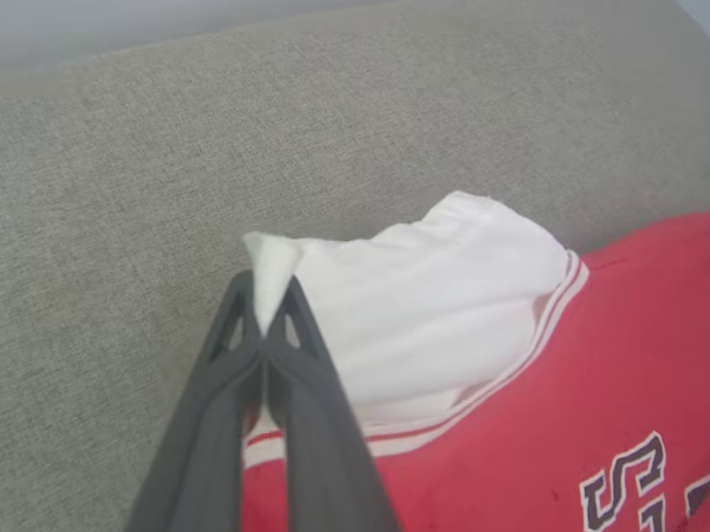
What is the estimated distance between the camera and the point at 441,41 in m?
0.35

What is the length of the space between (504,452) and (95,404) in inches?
6.80

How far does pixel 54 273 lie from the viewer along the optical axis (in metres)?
0.18

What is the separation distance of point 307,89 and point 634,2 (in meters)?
0.39

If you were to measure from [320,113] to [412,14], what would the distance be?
138 millimetres

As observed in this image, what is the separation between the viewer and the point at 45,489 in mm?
154

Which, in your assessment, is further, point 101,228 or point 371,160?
point 371,160

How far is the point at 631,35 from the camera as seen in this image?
1.495 ft

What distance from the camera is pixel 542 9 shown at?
16.56 inches

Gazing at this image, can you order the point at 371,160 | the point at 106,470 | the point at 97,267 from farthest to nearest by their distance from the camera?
the point at 371,160
the point at 97,267
the point at 106,470

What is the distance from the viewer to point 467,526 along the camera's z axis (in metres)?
0.21

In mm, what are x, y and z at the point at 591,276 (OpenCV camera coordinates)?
(127, 5, 283)

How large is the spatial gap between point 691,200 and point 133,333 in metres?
0.38

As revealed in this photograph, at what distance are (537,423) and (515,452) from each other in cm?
2.0

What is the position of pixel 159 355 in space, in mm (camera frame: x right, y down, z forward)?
(-78, 36, 188)

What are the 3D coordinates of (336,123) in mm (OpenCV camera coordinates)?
(-10, -82, 279)

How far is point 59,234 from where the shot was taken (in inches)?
7.57

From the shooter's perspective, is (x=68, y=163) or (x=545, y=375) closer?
(x=68, y=163)

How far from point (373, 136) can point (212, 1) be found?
0.787 feet

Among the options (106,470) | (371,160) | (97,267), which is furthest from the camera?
(371,160)

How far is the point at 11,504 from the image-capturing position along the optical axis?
0.487ft

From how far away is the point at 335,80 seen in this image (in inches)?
11.66
